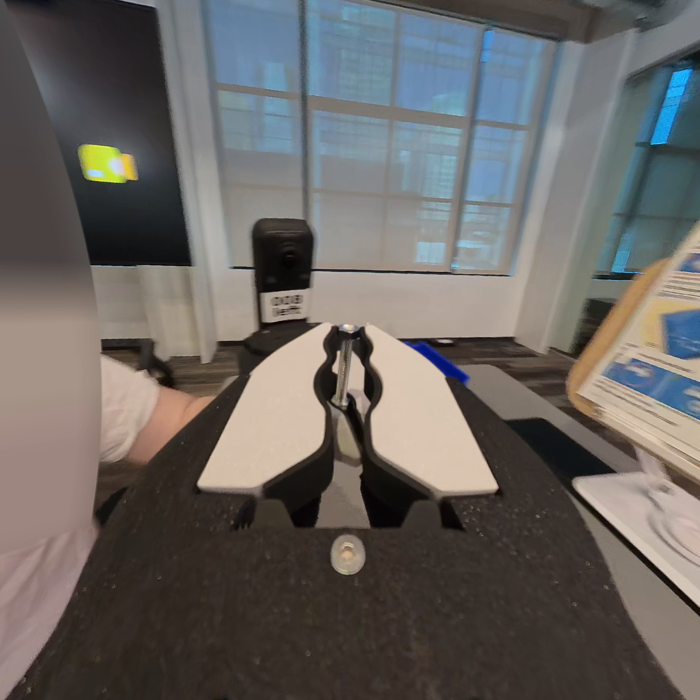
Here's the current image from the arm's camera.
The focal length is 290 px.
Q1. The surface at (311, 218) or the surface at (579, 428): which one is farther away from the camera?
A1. Looks like the surface at (311, 218).

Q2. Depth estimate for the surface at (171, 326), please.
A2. The surface at (171, 326) sits about 8.4 feet away.

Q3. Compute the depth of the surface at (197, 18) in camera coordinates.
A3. Roughly 6.8 feet from the viewpoint.

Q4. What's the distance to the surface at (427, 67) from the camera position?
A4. Somewhere near 8.2 feet.

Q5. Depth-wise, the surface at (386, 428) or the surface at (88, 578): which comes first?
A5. Closer: the surface at (88, 578)

